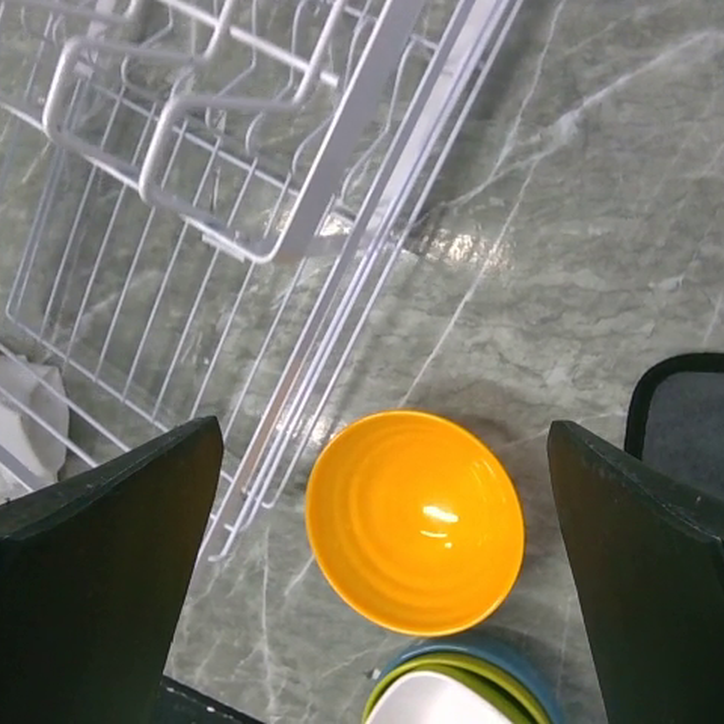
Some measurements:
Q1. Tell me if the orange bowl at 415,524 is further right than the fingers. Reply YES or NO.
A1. YES

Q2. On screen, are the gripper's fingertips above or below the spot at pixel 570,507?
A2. Above

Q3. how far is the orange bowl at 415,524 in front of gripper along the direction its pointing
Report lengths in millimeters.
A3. Roughly 74 millimeters

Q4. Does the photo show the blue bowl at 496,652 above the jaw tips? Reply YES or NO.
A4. NO

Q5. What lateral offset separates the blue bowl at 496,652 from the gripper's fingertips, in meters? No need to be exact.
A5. Right by 0.06 meters

